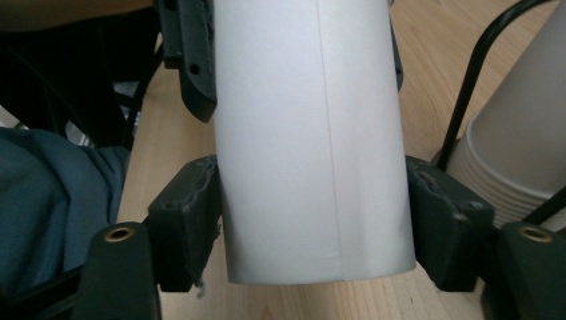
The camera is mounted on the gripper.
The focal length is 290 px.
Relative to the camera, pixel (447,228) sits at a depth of 67 mm.
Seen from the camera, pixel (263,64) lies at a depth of 80 mm.
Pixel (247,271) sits 79 mm from the camera.
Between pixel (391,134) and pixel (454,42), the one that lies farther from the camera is pixel (454,42).
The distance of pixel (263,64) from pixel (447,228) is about 62 mm.
